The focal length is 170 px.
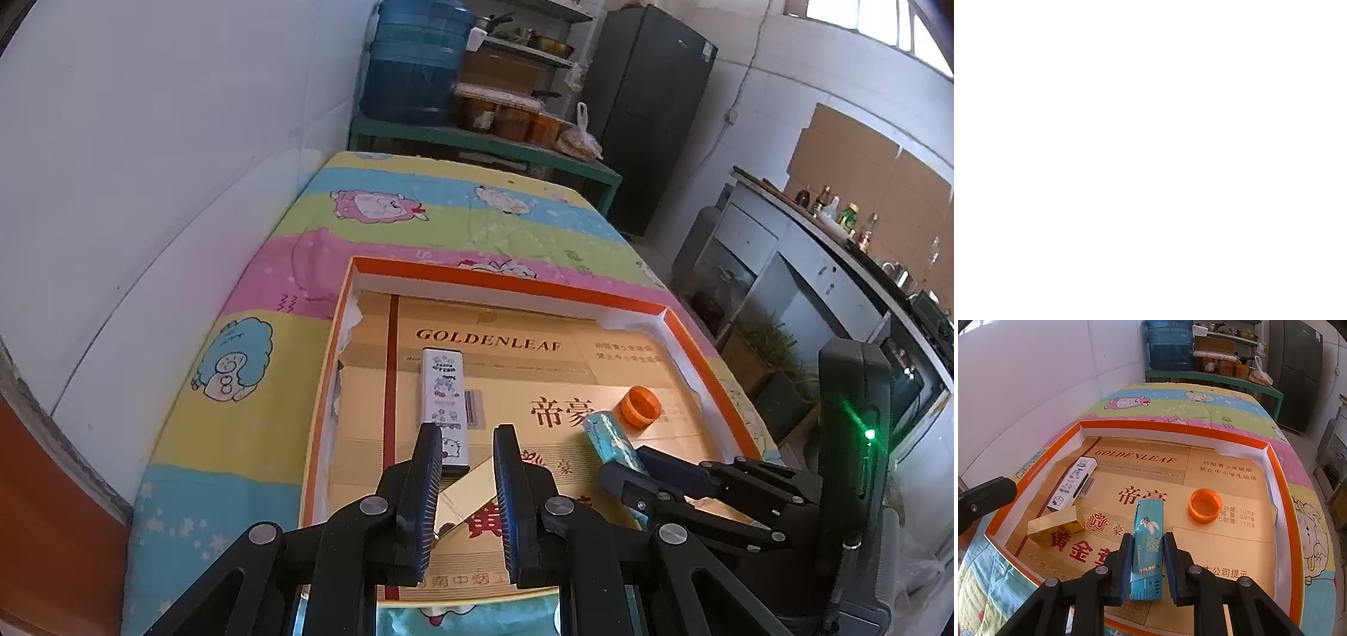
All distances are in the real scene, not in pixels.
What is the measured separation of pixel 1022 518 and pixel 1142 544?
16.0cm

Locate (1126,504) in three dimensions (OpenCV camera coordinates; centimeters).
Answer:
(-2.6, 2.6, 16.0)

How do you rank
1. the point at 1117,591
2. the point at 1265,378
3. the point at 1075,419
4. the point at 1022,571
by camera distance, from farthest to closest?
the point at 1265,378 > the point at 1075,419 > the point at 1022,571 > the point at 1117,591

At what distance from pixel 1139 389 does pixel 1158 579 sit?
1.857 ft

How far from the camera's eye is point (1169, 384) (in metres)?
0.56

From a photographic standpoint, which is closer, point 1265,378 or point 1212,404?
point 1212,404

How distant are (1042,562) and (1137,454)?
174 millimetres

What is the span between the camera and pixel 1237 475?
0.18 metres

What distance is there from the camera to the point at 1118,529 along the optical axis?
5.62 inches

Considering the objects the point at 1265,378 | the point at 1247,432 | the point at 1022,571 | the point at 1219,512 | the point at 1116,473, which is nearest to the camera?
the point at 1022,571

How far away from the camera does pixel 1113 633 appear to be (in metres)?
0.08

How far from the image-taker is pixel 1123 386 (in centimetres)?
60.3

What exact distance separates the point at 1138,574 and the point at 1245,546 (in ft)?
0.31

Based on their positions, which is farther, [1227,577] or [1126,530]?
[1126,530]

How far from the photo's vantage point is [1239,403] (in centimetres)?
40.7

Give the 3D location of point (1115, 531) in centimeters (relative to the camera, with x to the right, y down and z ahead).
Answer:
(-3.3, 4.8, 14.1)

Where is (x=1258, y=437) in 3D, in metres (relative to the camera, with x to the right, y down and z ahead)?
(0.201, -0.082, 0.263)

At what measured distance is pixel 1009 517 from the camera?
14.0cm

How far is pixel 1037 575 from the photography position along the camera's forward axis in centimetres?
10.3

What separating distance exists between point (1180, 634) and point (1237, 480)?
0.547ft

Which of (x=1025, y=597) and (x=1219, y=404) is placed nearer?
(x=1025, y=597)

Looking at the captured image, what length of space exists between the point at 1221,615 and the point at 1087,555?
4.70 inches

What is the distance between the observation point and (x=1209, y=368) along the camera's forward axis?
76.7cm
